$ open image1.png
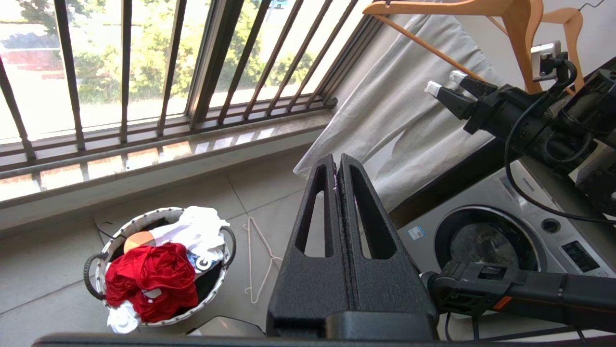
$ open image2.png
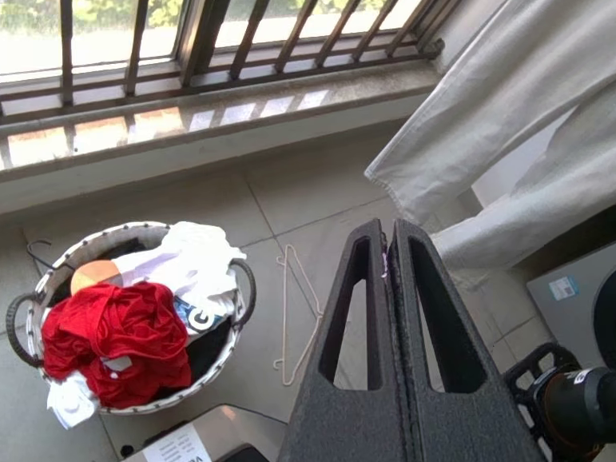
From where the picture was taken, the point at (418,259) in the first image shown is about 6.0 feet away.
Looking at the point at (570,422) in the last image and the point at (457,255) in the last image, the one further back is the point at (457,255) in the last image.
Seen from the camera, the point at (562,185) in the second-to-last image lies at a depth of 4.5 feet.
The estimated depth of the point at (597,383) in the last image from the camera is 1.8 feet.
